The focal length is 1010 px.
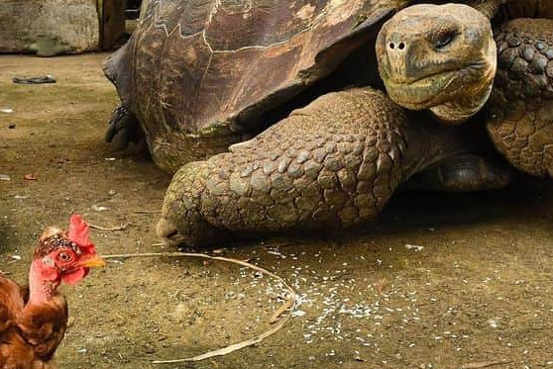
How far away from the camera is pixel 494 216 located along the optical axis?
3609mm

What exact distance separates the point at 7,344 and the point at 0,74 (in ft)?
16.0

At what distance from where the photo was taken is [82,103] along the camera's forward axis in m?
5.63

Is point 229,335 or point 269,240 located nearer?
point 229,335

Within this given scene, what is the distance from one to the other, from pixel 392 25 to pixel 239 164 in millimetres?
617

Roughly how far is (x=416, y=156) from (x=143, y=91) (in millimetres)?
1220

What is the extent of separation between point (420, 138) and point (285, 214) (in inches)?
20.4

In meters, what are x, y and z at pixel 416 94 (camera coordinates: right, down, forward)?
(0.40, -0.26, 2.91)

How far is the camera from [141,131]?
14.8 ft

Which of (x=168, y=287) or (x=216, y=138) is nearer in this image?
(x=168, y=287)

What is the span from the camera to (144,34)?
3964 mm

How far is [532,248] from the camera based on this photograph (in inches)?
129

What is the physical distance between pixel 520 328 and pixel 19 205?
6.29 feet

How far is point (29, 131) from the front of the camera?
16.2 feet

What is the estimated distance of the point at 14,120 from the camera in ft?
17.0

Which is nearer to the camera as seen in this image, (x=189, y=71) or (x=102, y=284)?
(x=102, y=284)

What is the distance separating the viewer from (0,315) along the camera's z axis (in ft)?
6.26

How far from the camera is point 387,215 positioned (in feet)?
11.9

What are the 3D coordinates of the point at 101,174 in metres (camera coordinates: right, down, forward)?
(-0.73, -0.04, 4.17)

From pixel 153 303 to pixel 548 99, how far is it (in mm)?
1373

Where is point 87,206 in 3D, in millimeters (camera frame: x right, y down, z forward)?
(-705, 81, 3734)
